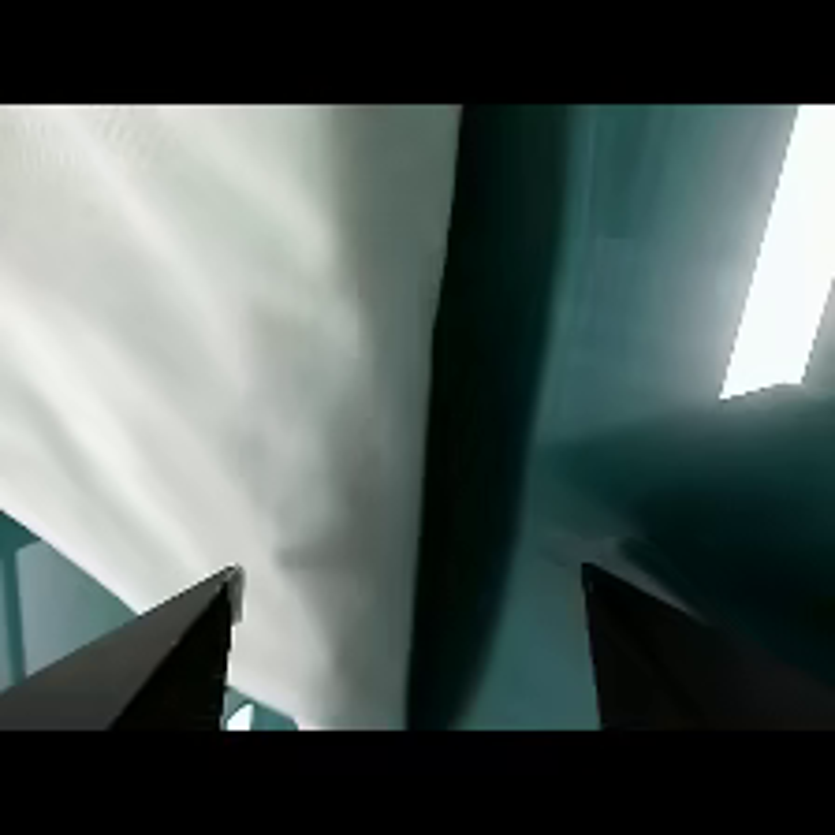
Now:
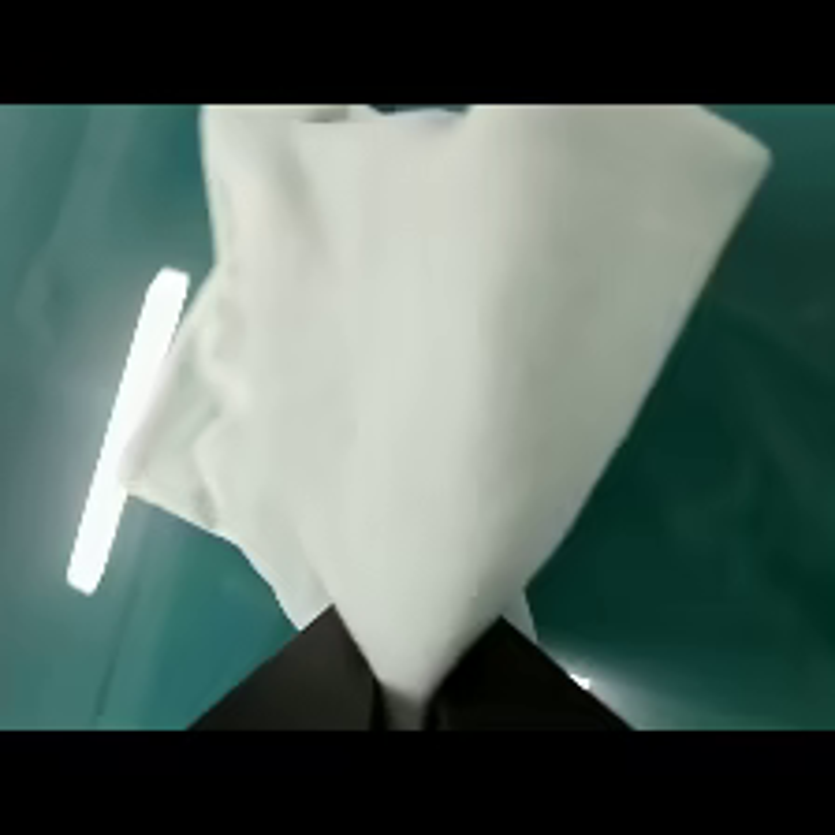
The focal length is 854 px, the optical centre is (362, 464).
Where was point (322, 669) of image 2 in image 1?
on the gripper
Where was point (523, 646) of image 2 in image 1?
on the gripper
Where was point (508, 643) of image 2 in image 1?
on the gripper
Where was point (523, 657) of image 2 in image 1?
on the gripper
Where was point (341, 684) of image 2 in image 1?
on the gripper
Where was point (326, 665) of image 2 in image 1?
on the gripper
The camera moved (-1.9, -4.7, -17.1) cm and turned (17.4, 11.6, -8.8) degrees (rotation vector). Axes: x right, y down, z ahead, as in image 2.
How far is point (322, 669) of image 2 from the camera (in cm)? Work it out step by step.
Same point in image 1: it moves with the camera, so can't triangulate
Depth ≈ 12.1 cm
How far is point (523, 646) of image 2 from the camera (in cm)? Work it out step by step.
Same point in image 1: it moves with the camera, so can't triangulate
Depth ≈ 13.1 cm
